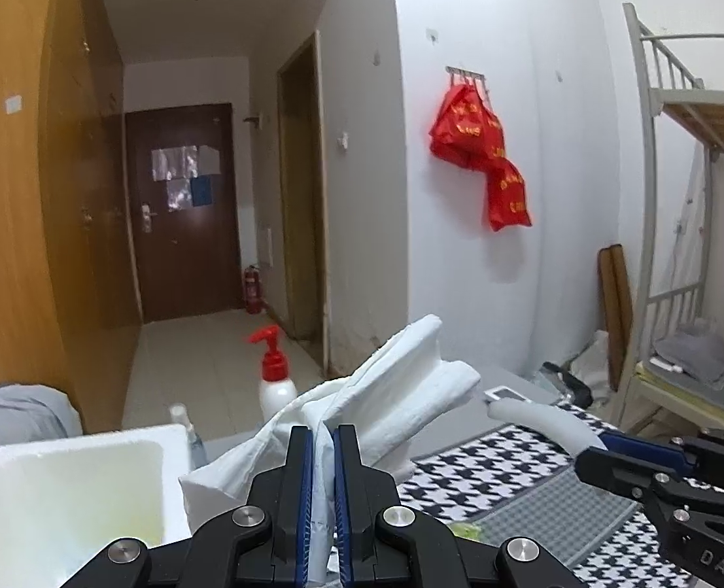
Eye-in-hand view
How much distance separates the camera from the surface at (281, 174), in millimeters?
2712 millimeters
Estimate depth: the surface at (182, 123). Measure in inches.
126 inches
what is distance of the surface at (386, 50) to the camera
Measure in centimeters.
137 centimeters
